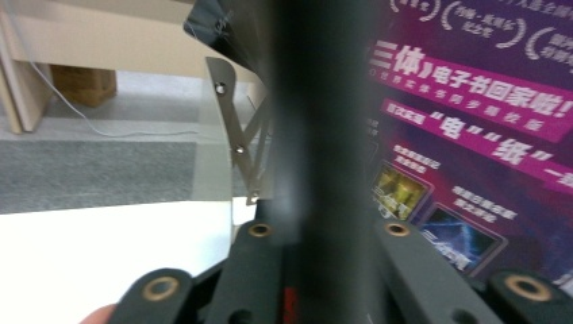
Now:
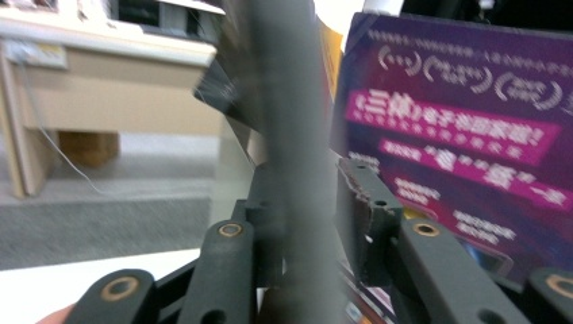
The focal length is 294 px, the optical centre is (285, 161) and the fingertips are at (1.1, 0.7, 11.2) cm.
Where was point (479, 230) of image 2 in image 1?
[476, 207]
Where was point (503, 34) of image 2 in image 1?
out of view
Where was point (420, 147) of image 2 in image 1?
[426, 111]
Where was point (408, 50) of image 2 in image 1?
out of view
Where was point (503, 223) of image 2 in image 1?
[504, 202]
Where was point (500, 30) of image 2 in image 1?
out of view
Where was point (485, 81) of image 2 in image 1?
[515, 35]
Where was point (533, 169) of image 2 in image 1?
[551, 146]
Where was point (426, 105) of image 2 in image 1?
[439, 62]
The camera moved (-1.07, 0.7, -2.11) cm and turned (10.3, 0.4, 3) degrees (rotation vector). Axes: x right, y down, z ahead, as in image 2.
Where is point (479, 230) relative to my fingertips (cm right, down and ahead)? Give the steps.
Same point in image 1: (476, 207)
Lens distortion: small
Without the rotation = (476, 207) rotated by (-10.3, -0.4, -3) degrees = (485, 252)
Disparity in y = 252 − 230 = 22 px
Pixels from centre = 252 − 161 = 91 px
Depth = (focal length × move down − pixels from centre × move ahead) ÷ disparity = (294 × 0.7 − 91 × (-2.11)) ÷ 22 = (205.8 − (-192.01)) ÷ 22 = 397.81 ÷ 22 = 18.1 cm
Right of the camera ≈ 12.1 cm
Down from the camera ≈ 4.3 cm
Offset = (right, down, depth) − fingertips = (12.1, 4.3, 18.1) − (1.1, 0.7, 11.2) = (11.0, 3.6, 6.9) cm
Between the fingers? no
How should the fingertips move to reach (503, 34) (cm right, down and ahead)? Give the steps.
Same point in image 1: out of view, so can't triangulate
Depth ≈ 16.5 cm
Right of the camera ≈ 12.4 cm
Down from the camera ≈ -7.3 cm
Offset = (right, down, depth) − fingertips = (12.4, -7.3, 16.5) − (1.1, 0.7, 11.2) = (11.3, -8.0, 5.3) cm
Between the fingers? no
